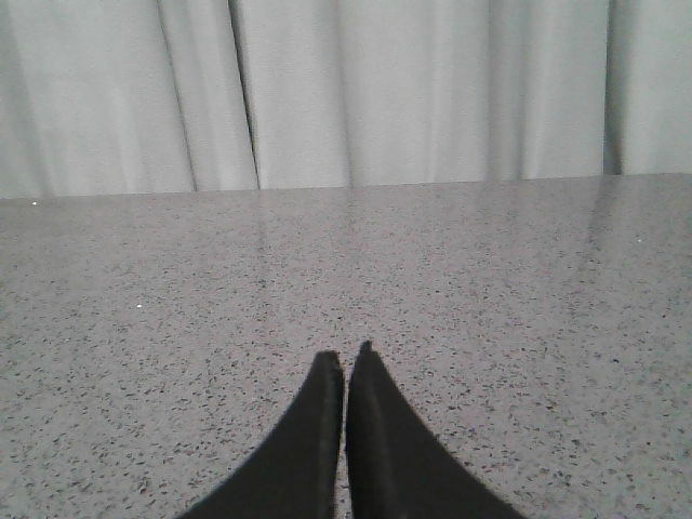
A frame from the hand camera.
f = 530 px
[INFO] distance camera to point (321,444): 7.7 centimeters.
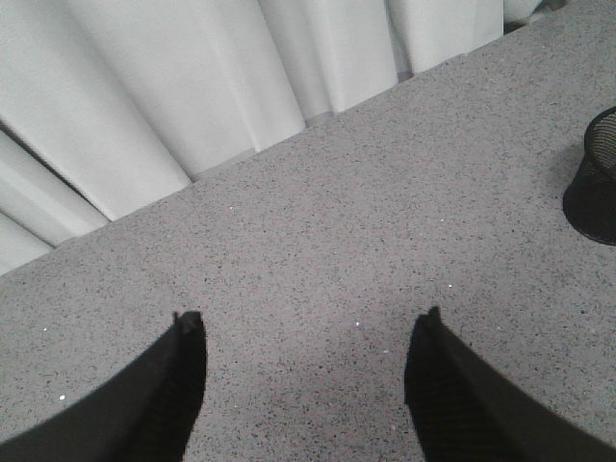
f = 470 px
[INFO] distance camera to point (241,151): 57.9 centimeters.
